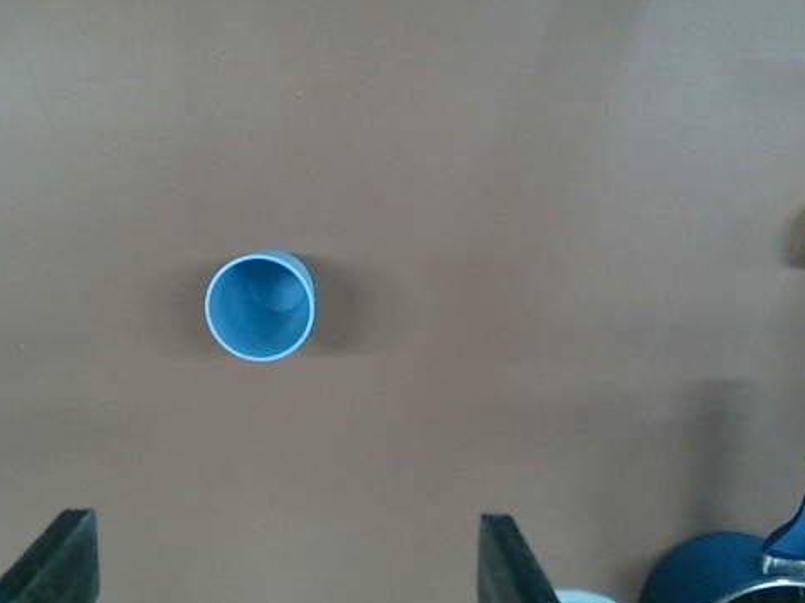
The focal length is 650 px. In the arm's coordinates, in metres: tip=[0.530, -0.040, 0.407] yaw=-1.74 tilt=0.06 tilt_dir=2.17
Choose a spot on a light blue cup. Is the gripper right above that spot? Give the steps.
Light blue cup: pixel (259, 298)
Where the gripper would land: (341, 286)
Gap right in the picture ≈ -0.071 m
Gap up in the picture ≈ -0.009 m
Picture right, in the arm's axes = (cos(yaw), sin(yaw)) = (cos(-1.74), sin(-1.74)) = (-0.168, -0.986)
Picture up, in the arm's axes = (-sin(yaw), cos(yaw)) = (0.986, -0.168)
Move = gap right × picture right + gap up × picture up = -0.071 × (-0.168, -0.986) + (-0.009) × (0.986, -0.168) = (0.003, 0.072) m
Target = tip + move = (0.530, -0.040) + (0.003, 0.072) = (0.533, 0.032) m
Distance to move = √(0.003² + 0.072²) = 0.072 m
Lined up (within 0.02 m)? 0.072 ≥ 0.02, so no
